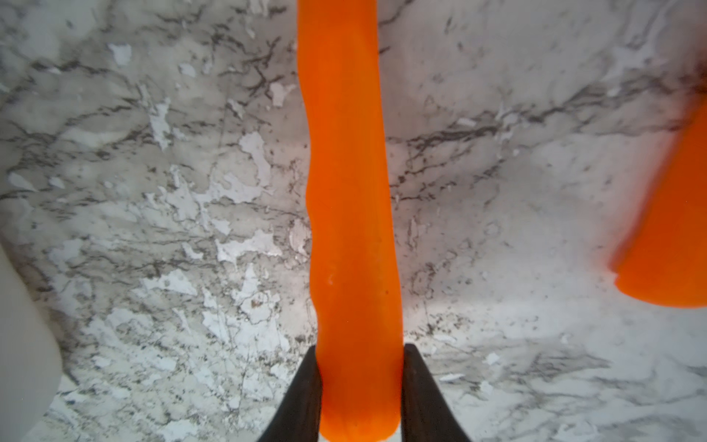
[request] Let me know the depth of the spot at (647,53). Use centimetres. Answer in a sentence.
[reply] The spot at (647,53) sits 7.8 centimetres from the camera.
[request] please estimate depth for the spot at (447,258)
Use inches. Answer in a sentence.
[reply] From the viewpoint of this photo, the spot at (447,258) is 4.1 inches away.
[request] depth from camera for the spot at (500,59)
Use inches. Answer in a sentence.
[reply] The distance from the camera to the spot at (500,59) is 3.1 inches.
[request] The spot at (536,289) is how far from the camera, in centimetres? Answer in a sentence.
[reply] Along the camera's viewing axis, the spot at (536,289) is 10.9 centimetres out.
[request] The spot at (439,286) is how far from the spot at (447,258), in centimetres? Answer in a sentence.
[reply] distance from the spot at (447,258) to the spot at (439,286) is roughly 1.3 centimetres
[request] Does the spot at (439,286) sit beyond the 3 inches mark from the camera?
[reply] yes
